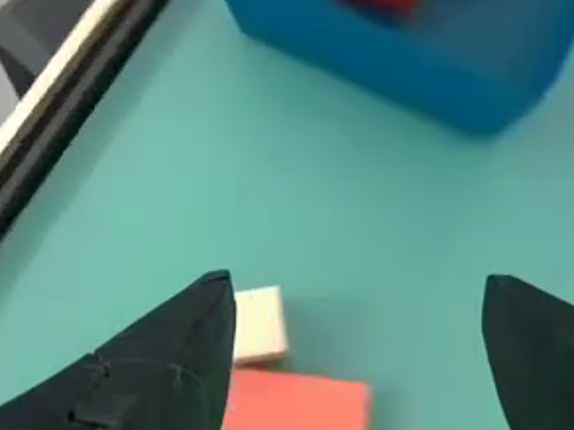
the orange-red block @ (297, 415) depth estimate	0.287 meters.
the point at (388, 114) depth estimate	0.350 meters.
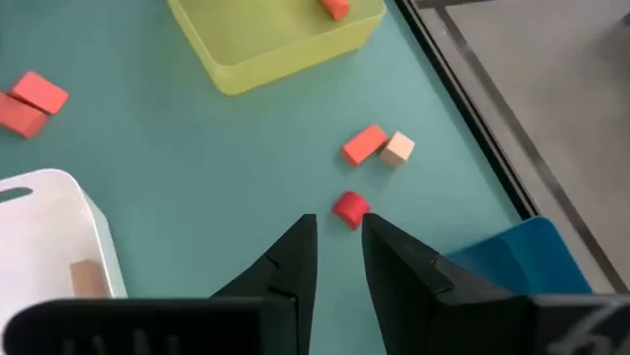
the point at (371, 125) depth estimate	0.433 meters.
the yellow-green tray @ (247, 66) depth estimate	0.379 meters.
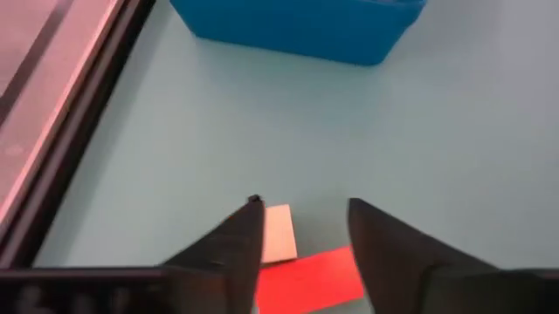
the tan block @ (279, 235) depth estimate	0.154 meters.
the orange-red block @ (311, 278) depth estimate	0.164 meters.
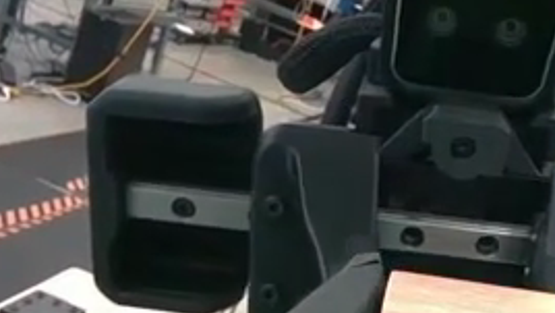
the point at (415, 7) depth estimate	0.174 meters.
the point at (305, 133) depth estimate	0.161 meters.
